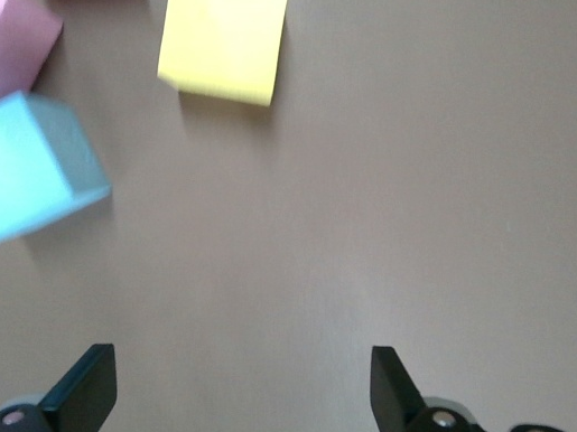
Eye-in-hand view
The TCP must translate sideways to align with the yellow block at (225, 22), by 12 millimetres to the left.
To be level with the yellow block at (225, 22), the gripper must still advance 68 millimetres.
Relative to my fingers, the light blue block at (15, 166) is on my left.
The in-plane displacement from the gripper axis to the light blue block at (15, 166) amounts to 123 millimetres to the left and 78 millimetres up.
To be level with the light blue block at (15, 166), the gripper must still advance 68 millimetres.
